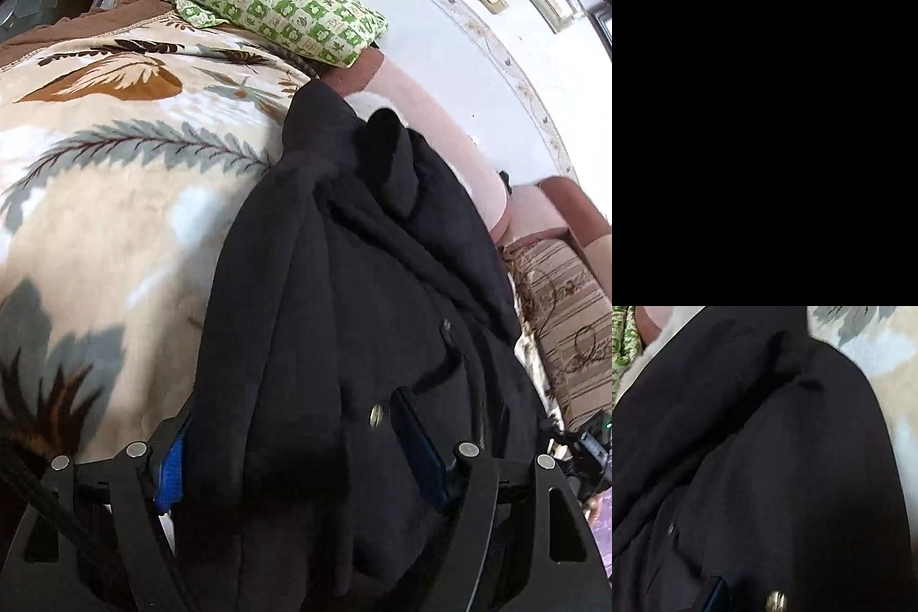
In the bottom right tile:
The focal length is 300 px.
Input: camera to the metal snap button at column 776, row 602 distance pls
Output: 12.2 cm.
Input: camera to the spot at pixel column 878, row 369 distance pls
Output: 17.5 cm.
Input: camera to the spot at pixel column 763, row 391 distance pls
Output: 21.8 cm.
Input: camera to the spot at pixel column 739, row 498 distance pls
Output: 16.6 cm.
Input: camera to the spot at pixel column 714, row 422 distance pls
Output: 23.5 cm.
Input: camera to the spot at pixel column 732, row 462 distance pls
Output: 18.6 cm.
